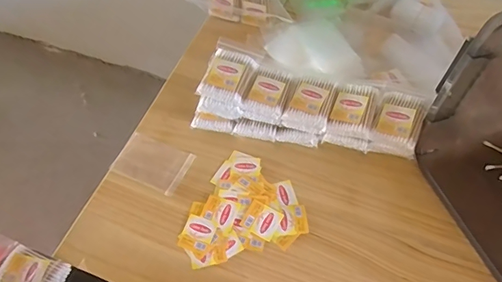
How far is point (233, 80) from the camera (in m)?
0.570
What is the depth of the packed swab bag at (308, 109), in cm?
57.4
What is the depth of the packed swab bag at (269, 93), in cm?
58.7
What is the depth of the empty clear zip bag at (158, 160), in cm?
59.8
